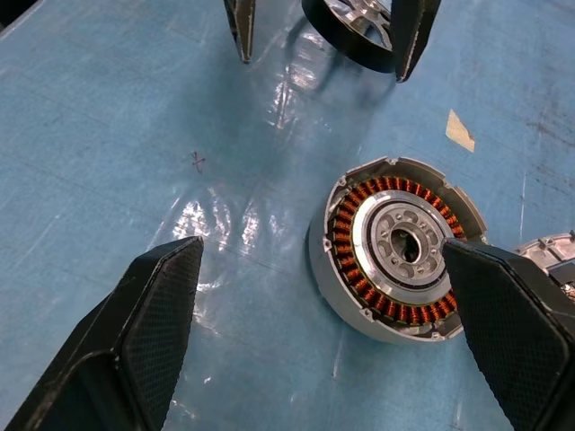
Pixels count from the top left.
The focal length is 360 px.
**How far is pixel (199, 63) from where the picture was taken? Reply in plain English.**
Around 21.8 cm.

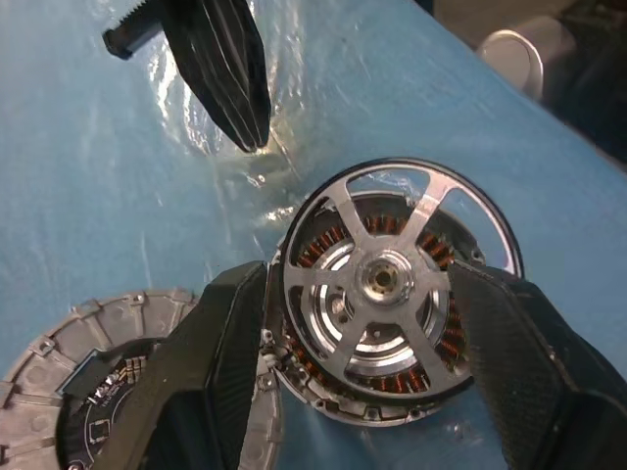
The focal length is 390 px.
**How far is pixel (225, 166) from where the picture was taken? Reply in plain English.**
Around 23.7 cm.

